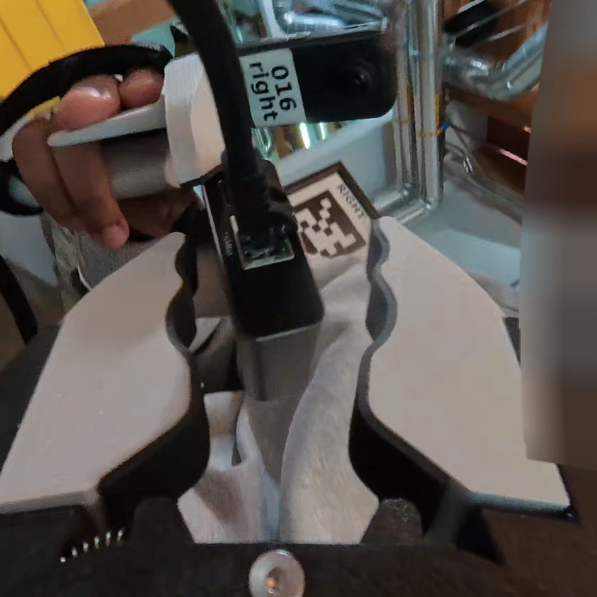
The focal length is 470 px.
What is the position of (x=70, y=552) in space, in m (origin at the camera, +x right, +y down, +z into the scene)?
(-0.028, 0.031, 0.059)

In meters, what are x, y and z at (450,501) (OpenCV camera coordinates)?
(0.020, 0.027, 0.065)

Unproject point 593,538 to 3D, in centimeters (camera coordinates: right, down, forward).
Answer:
(3.6, 2.9, 6.1)

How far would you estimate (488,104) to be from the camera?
293.1 centimetres

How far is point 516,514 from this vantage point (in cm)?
6.3

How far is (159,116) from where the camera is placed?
0.133 m

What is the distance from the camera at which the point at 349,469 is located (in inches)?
11.42

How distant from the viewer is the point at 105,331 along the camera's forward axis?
8.9 cm

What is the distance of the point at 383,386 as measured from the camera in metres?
0.079

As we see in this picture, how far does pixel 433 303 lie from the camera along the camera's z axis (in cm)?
9.7

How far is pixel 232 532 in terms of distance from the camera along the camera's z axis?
278 millimetres

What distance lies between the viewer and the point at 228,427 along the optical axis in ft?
1.234
